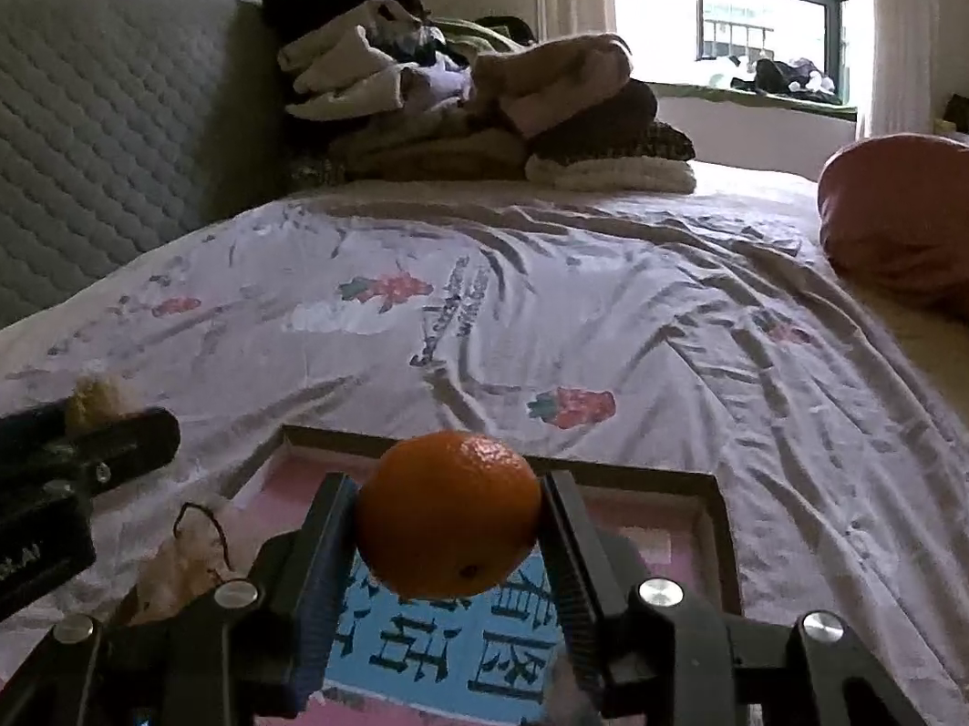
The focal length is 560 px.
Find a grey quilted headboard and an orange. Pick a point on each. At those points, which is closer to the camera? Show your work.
Grey quilted headboard: at (23, 135), depth: about 63.4 cm
Orange: at (448, 509), depth: about 9.9 cm
Depths: 9.9 < 63.4
Closer to the camera: orange
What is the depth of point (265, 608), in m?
0.073
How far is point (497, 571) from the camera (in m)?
0.105
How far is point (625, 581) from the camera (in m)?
0.079
